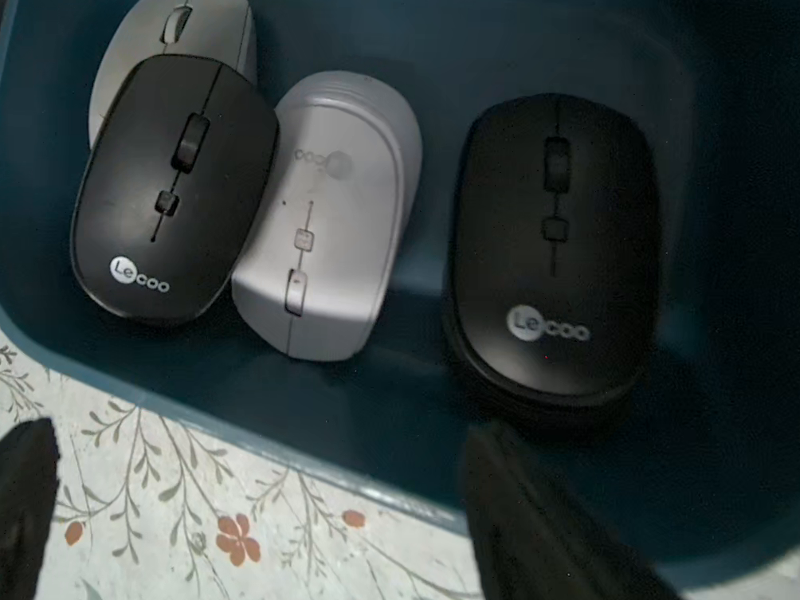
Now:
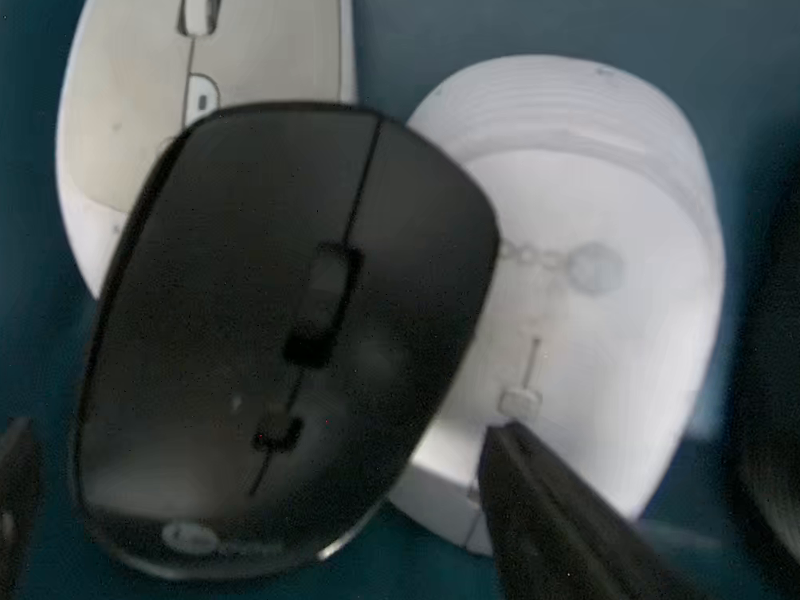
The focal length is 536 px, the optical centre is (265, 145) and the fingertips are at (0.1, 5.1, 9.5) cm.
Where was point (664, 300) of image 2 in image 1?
[372, 184]
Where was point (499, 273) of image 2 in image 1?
[294, 164]
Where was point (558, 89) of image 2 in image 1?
[337, 82]
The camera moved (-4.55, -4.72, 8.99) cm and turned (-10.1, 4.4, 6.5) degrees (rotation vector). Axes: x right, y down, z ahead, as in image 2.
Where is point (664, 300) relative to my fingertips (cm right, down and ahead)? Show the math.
Match in image 1: (372, 184)
Lens distortion: small
With the camera's turn undone = (372, 184) rotated by (10.1, -4.4, -6.5) degrees = (328, 80)
Disparity in x = 328 - 664 = -336 px
Pixels from centre = 328 - 265 = 63 px
Depth = (focal length * move right - pixels from centre * move ahead) / disparity = (536 * (-4.55) - 63 * 8.99) / (-336) = (-2438.8 - 566.37) / (-336) = -3005.17 / (-336) = 8.9 cm
Right of the camera ≈ 6.7 cm
Down from the camera ≈ 2.4 cm
From the fingertips = (right, down, depth) - fingertips = (6.7, 2.4, 8.9) - (0.1, 5.1, 9.5) = (6.6, -2.7, -0.6) cm
If I closed now, would that point be between the fingertips? no
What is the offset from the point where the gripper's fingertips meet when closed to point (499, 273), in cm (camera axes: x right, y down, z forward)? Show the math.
Match in image 1: (294, 164)
Lens distortion: small
With the camera's turn undone = (294, 164) rotated by (10.1, -4.4, -6.5) degrees = (249, 68)
Disparity in x = 249 - 499 = -250 px
Pixels from centre = 249 - 265 = -16 px
Depth = (focal length * move right - pixels from centre * move ahead) / disparity = (536 * (-4.55) - (-16) * 8.99) / (-250) = (-2438.8 - (-143.84)) / (-250) = -2294.96 / (-250) = 9.2 cm
Right of the camera = (x - centre x) * depth / focal length = (499 - 265) * 9.2 / 536 = 4.0 cm
Down from the camera = (y - centre y) * depth / focal length = (273 - 145) * 9.2 / 536 = 2.2 cm
From the fingertips = (right, down, depth) - fingertips = (4.0, 2.2, 9.2) - (0.1, 5.1, 9.5) = (3.9, -2.9, -0.3) cm
If I closed now, would that point be between the fingertips? no
